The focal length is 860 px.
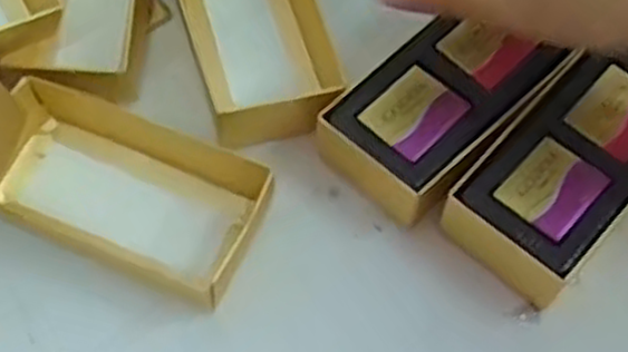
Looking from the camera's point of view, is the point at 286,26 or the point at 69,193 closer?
the point at 69,193

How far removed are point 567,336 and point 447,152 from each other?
8.8 cm

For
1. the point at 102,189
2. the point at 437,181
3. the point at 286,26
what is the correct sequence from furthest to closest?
the point at 286,26 → the point at 102,189 → the point at 437,181

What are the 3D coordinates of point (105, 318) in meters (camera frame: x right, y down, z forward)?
(-0.084, 0.057, 0.345)

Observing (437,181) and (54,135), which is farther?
(54,135)

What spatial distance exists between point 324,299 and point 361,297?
0.016 m

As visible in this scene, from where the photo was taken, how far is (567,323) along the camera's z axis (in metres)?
0.351

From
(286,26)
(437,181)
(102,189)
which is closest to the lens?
(437,181)

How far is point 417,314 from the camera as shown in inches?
13.84

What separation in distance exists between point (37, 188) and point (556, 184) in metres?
0.218

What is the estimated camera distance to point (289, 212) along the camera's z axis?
1.224ft

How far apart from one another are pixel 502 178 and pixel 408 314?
6.7cm

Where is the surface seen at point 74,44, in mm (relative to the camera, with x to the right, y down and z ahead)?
(-113, -62, 401)

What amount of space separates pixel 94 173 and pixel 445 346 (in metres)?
0.168

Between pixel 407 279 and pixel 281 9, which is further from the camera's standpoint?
pixel 281 9

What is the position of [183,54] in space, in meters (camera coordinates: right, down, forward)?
(-0.062, -0.058, 0.406)

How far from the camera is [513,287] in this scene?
356mm

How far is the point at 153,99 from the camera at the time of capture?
39.5 cm

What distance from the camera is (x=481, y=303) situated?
0.356m

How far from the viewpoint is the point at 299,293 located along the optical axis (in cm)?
35.5

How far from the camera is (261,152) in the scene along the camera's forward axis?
1.257 ft

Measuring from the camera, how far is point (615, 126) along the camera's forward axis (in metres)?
0.363

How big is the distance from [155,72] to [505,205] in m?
0.171
